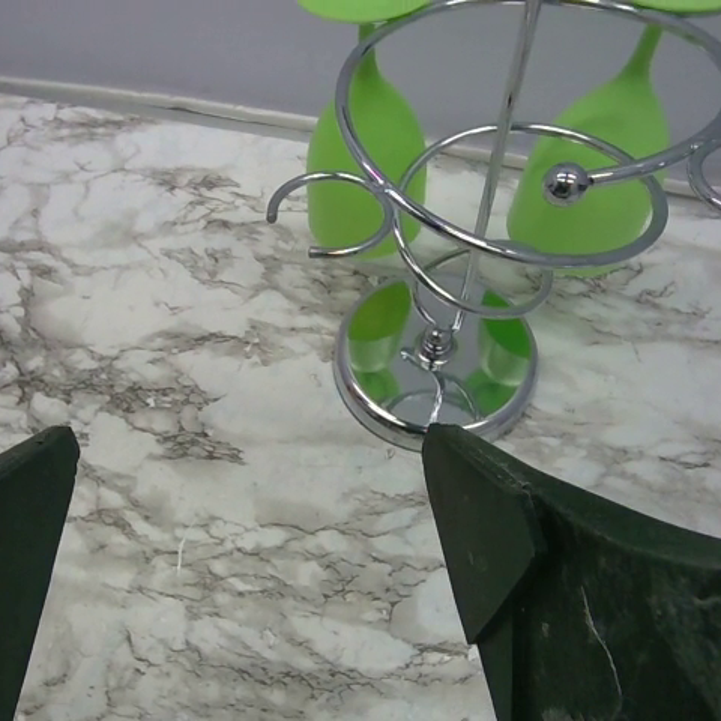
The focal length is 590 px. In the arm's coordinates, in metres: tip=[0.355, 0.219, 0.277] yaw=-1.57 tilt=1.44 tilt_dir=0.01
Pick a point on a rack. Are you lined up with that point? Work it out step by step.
Rack: pixel (455, 359)
Where the gripper would land if lowered straight down: (319, 612)
Offset right in the picture ≈ 0.108 m
Offset up in the picture ≈ 0.160 m
Picture right, in the arm's axes = (cos(yaw), sin(yaw)) = (cos(-1.57), sin(-1.57)) = (0.001, -1.000)
Picture up, in the arm's axes = (-sin(yaw), cos(yaw)) = (1.000, 0.001)
Move = offset right × picture right + offset up × picture up = 0.108 × (0.001, -1.000) + 0.160 × (1.000, 0.001) = (0.160, -0.108) m
New position = tip + move = (0.355, 0.219) + (0.160, -0.108) = (0.515, 0.111) m
Distance to move = √(0.160² + (-0.108)²) = 0.193 m
Lined up (within 0.02 m)? 0.193 ≥ 0.02, so no
